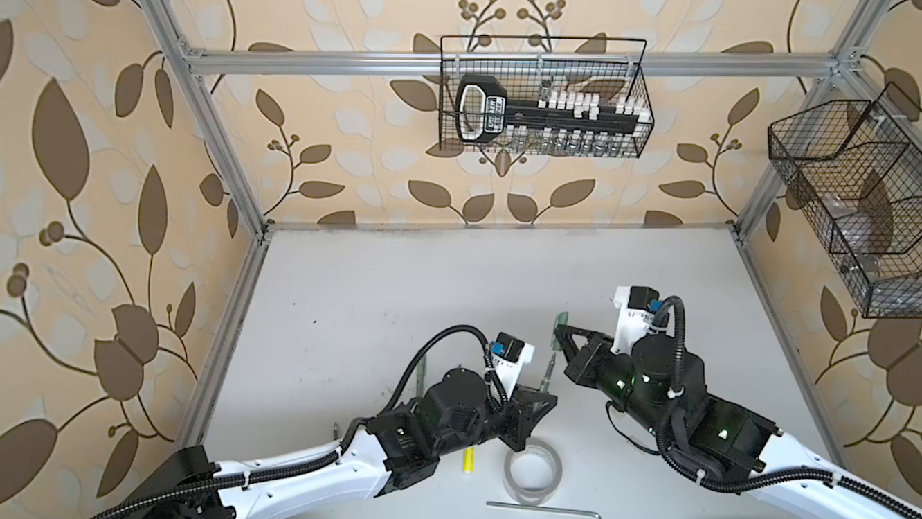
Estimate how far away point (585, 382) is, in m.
0.638
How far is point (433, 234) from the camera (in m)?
1.220
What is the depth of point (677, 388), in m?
0.506
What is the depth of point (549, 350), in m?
0.725
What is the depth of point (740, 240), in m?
1.230
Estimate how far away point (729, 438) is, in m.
0.523
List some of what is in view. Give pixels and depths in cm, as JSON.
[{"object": "metal hex key", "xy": [550, 509], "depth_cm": 82.7}]
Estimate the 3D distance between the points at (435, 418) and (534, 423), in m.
0.189
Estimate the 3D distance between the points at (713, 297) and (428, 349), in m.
0.689
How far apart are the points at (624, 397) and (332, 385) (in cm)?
58.0
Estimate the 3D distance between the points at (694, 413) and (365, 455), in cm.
35.9
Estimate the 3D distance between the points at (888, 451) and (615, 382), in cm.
58.2
